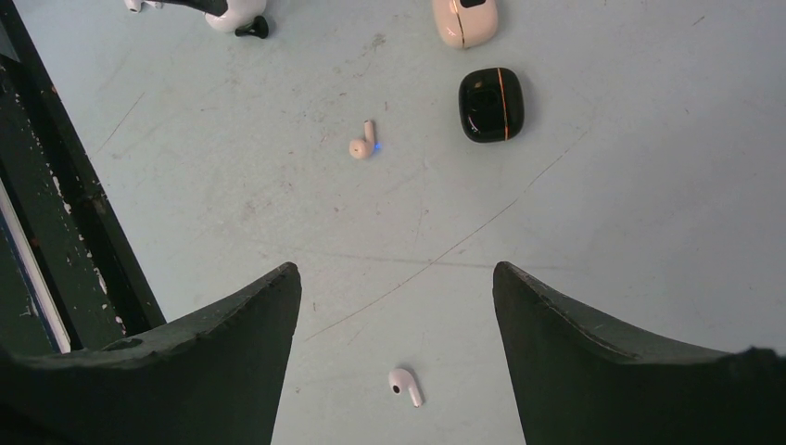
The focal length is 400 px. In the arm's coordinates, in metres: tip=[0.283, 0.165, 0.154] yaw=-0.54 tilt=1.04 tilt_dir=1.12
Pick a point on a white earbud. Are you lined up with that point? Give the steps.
White earbud: pixel (399, 377)
Where the gripper would land if it went straight down: (425, 276)
Error right in the image ≈ -0.019 m
Error up in the image ≈ -0.072 m
Image right, in the arm's axes = (cos(yaw), sin(yaw)) = (cos(-0.54), sin(-0.54)) = (0.858, -0.514)
Image up, in the arm's axes = (-sin(yaw), cos(yaw)) = (0.514, 0.858)
Move = error right × image right + error up × image up = -0.019 × (0.858, -0.514) + (-0.072) × (0.514, 0.858) = (-0.053, -0.052) m
New position = tip + move = (0.283, 0.165) + (-0.053, -0.052) = (0.230, 0.113) m
Distance to move = √((-0.053)² + (-0.052)²) = 0.074 m
Lined up (within 0.02 m)? 0.074 ≥ 0.02, so no
